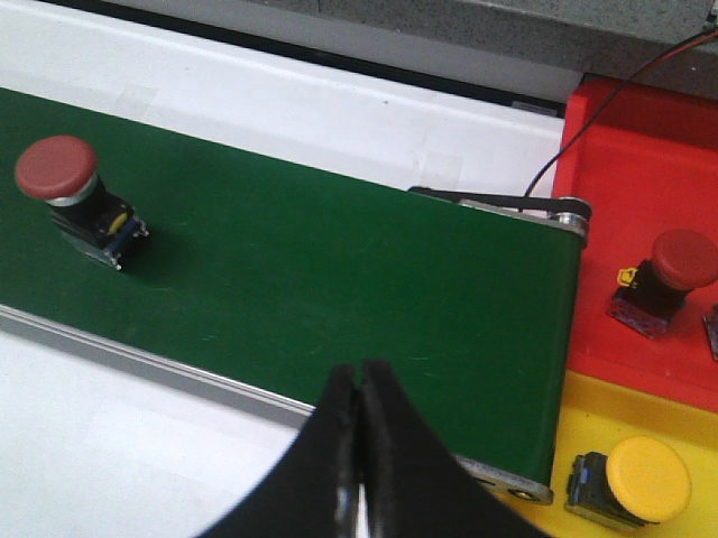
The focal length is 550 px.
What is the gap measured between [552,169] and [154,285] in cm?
30.4

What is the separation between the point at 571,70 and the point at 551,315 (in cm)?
21.5

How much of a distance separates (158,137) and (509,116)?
0.28 metres

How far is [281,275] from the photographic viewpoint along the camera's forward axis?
0.32m

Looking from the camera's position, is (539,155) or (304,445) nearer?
(304,445)

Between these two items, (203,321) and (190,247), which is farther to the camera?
(190,247)

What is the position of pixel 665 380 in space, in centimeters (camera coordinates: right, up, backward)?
(18.0, -7.2, -32.3)

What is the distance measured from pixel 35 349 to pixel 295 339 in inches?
7.80

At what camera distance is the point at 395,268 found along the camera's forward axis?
1.062ft

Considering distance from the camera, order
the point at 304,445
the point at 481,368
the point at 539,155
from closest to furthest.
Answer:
1. the point at 304,445
2. the point at 481,368
3. the point at 539,155

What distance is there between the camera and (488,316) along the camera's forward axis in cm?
30.7

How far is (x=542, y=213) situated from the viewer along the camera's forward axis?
1.162 feet

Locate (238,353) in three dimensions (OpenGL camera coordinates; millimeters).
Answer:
(-63, -53, -299)

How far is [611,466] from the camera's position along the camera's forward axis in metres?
0.26

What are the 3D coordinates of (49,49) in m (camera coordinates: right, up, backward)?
(-0.288, 0.195, -0.525)

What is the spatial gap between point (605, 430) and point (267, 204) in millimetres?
250

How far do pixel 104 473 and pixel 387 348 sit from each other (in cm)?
19.0

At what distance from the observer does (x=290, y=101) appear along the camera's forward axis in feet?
1.60

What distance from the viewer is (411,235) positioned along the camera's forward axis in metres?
0.33

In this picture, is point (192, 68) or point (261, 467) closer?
point (261, 467)

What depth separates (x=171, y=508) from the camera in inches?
12.78

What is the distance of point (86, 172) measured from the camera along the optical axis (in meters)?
0.27

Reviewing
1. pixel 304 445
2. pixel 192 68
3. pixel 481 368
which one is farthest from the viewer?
pixel 192 68
